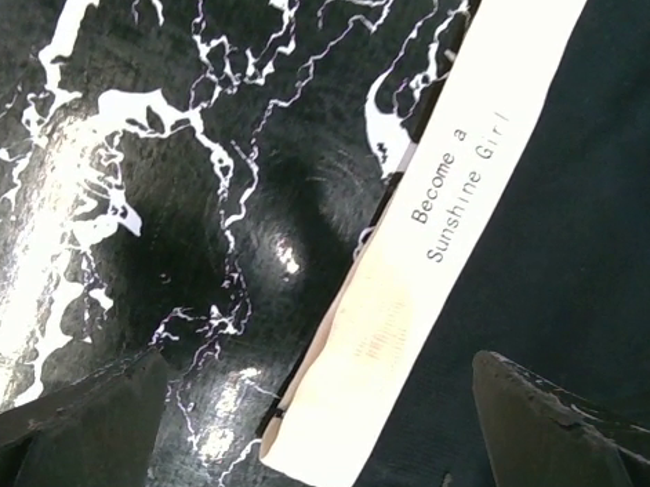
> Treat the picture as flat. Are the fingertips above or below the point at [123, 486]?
above
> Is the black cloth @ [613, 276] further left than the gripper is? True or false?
false
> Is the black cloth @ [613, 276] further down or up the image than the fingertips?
up
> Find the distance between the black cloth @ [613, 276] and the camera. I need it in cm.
21 centimeters
